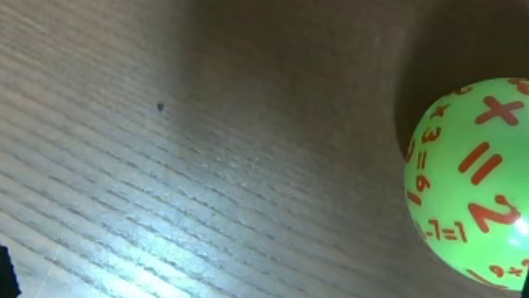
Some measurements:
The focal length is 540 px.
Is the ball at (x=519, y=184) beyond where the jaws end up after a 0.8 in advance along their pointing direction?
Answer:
Yes
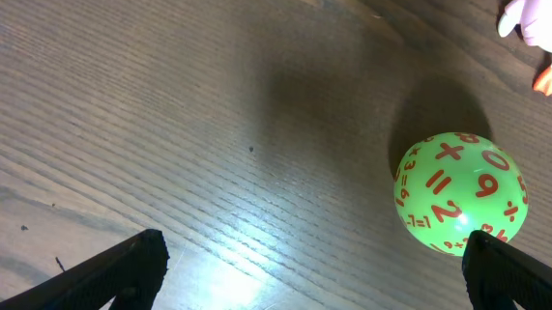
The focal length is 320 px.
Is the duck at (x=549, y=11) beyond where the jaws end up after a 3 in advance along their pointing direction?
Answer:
Yes
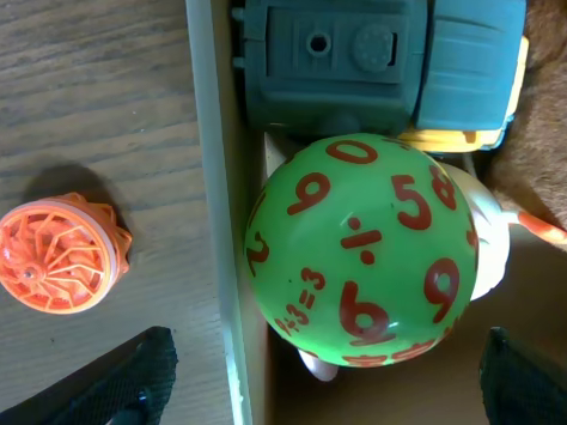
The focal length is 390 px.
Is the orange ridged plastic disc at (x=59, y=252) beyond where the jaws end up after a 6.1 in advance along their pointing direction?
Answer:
No
